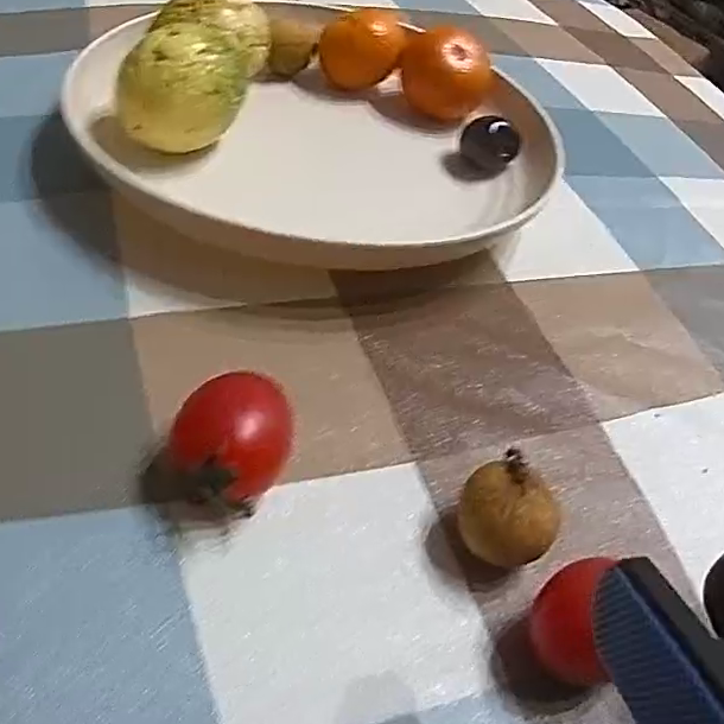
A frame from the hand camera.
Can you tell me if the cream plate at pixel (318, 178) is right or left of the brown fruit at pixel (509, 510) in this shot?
Left.
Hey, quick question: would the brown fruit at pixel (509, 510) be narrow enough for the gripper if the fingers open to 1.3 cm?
Nope.
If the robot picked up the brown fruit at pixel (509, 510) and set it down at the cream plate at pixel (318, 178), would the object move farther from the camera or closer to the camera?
Farther.
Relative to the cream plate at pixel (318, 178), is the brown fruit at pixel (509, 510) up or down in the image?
Down.
